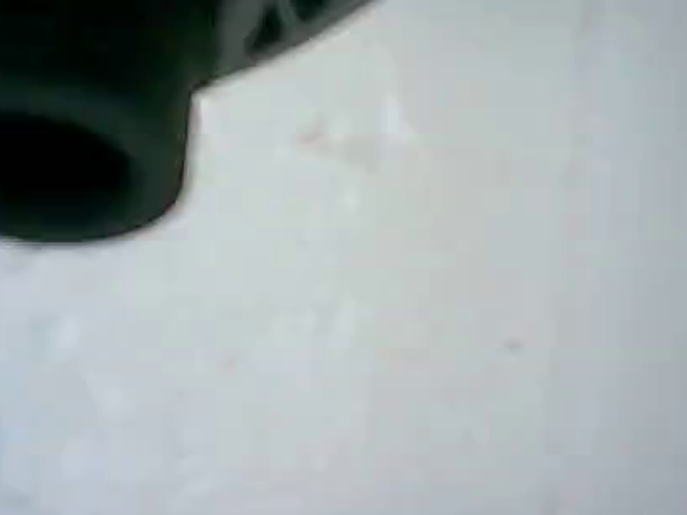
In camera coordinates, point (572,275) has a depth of 9 inches.
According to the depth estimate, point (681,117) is 8 inches from the camera.
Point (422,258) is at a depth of 9 inches.
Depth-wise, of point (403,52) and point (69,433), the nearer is point (403,52).
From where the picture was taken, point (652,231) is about 9 inches away.
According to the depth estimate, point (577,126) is 8 inches from the camera.
